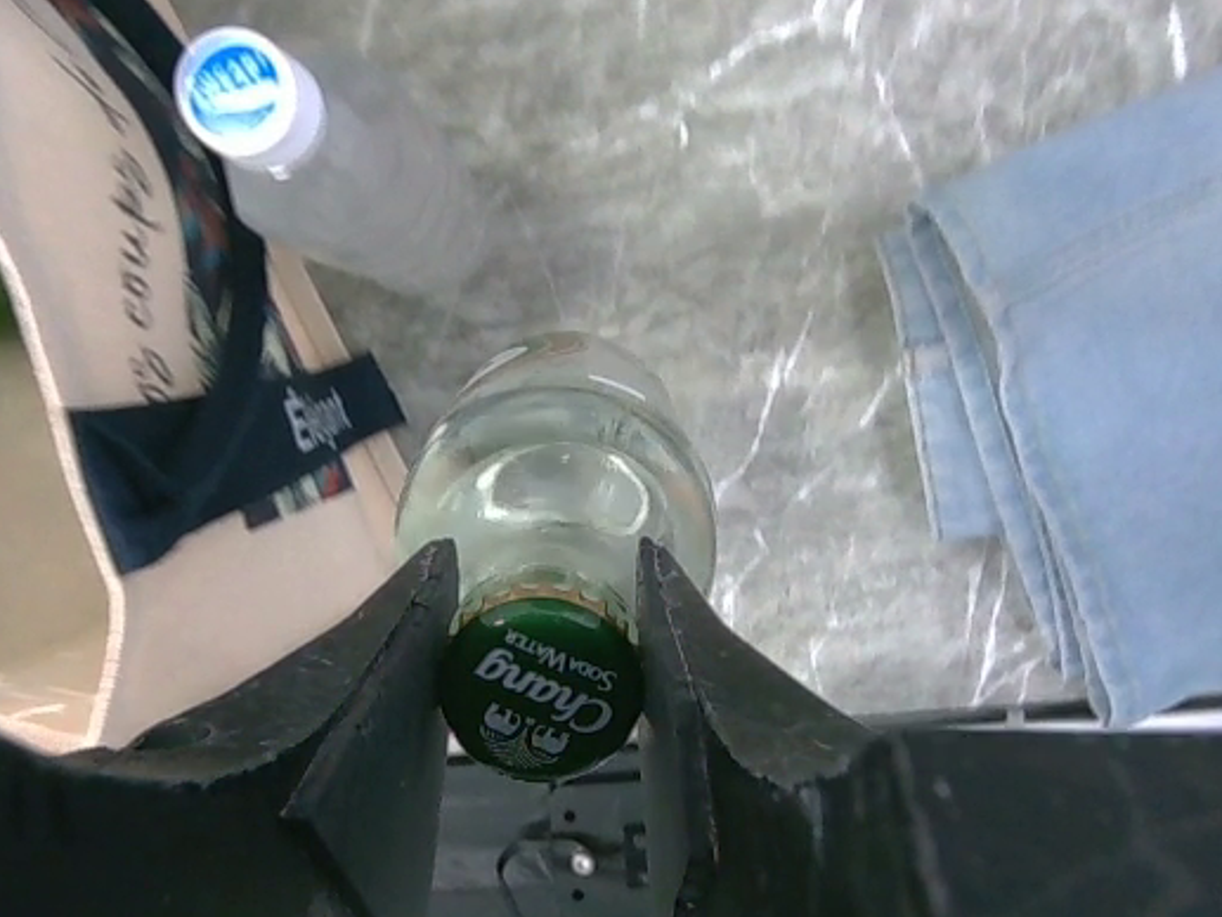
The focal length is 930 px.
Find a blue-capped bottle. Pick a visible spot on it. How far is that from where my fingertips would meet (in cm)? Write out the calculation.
Where the fingertips would meet: at (544, 564), depth ~ 14.9 cm
Blue-capped bottle: at (348, 176), depth ~ 26.2 cm
Forward = object depth - fingertip depth = 26.2 - 14.9 = 11.3 cm
Right of the fingertips ~ -6.0 cm
Down from the fingertips ~ -9.6 cm
Straight-line distance = sqrt(forward**2 + right**2 + down**2) = sqrt(11.3**2 + (-6.0)**2 + (-9.6)**2) = 16.0 cm
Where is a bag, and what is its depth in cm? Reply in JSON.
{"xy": [199, 336], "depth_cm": 29.1}
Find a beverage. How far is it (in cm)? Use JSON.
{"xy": [556, 464], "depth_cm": 16.2}
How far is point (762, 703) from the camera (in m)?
0.084
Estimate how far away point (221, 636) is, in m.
0.266
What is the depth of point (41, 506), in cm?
41.3
